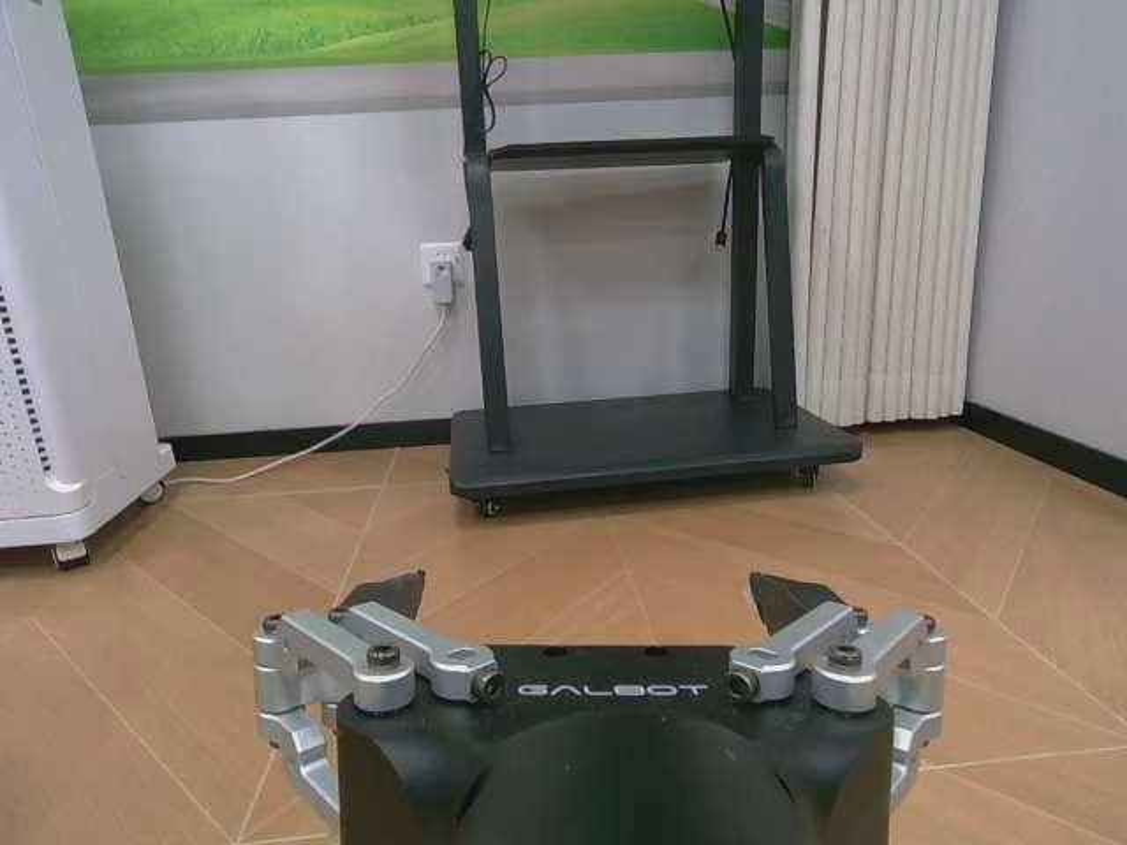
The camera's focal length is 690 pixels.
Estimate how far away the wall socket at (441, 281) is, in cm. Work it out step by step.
Real size: about 12.5 cm
Edges: (441, 243), (441, 303)
Size in the image = 303 - 243 = 60 px
Distance = focal length * real size / size in the image = 690 * 12.5 / 60 = 143.8 cm
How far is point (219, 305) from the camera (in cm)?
143.3
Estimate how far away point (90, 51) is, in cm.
128.0
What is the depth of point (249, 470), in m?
1.443
